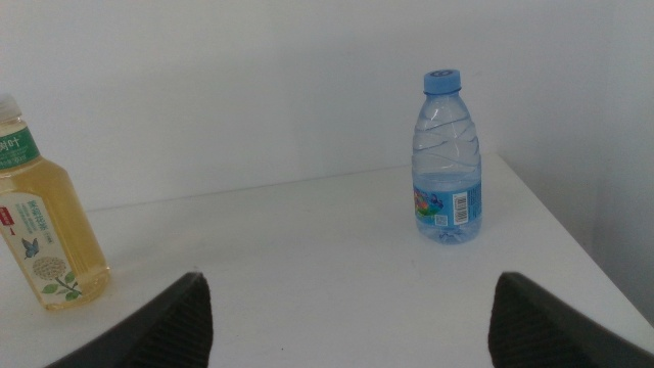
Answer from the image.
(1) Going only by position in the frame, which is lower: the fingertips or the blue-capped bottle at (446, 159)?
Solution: the fingertips
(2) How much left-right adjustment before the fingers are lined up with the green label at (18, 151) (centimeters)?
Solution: 27.4 to the left
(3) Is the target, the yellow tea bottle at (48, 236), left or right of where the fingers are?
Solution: left
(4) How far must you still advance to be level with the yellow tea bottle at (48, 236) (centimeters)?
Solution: 28.3
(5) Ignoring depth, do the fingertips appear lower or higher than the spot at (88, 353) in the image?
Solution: higher
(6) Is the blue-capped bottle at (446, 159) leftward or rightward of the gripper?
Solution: right
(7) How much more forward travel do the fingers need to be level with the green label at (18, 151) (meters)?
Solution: 0.285
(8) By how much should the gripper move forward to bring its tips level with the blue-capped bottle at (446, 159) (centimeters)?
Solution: 29.5
